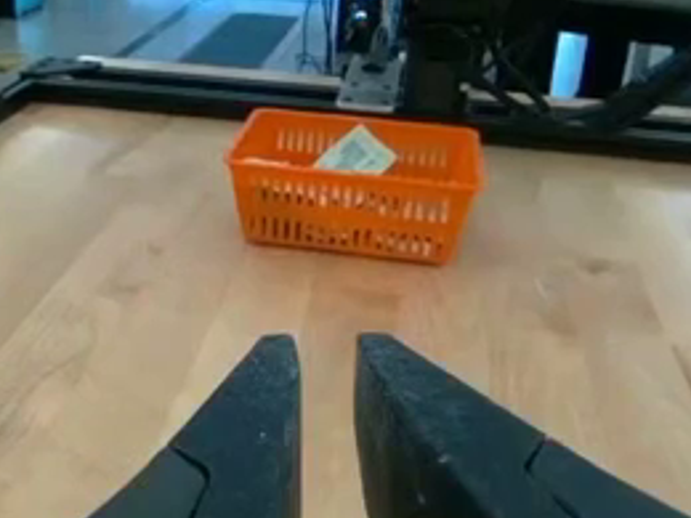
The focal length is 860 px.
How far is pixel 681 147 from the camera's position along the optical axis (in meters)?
0.725

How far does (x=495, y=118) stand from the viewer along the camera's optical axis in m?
0.740

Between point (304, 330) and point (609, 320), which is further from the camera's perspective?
point (609, 320)

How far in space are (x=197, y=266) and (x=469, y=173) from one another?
175 millimetres

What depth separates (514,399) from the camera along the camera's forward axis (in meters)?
0.411

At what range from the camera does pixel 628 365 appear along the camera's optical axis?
447 mm

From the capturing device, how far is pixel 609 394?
1.381ft

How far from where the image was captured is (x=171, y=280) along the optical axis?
1.574 feet

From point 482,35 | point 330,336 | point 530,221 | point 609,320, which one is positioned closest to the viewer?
point 330,336

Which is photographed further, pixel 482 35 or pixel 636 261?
pixel 482 35

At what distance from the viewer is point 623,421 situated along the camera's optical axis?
40.2 cm

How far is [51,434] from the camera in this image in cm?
35.2

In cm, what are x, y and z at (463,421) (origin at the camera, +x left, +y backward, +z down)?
(-1.1, -8.2, 1.5)

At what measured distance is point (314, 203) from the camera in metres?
0.512

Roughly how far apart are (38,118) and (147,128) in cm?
10.0

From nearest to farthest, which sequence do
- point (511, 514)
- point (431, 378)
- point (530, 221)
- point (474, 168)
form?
point (511, 514), point (431, 378), point (474, 168), point (530, 221)

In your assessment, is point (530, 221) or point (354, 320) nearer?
point (354, 320)

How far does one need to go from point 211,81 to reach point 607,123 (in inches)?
13.99

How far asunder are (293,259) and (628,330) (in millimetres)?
188

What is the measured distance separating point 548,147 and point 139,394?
0.462 meters

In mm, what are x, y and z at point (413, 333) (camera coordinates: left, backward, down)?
(-33, -454, 38)

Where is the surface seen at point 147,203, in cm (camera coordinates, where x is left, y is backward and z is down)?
(13.5, -57.2, -3.8)

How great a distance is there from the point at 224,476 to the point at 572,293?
1.513 feet
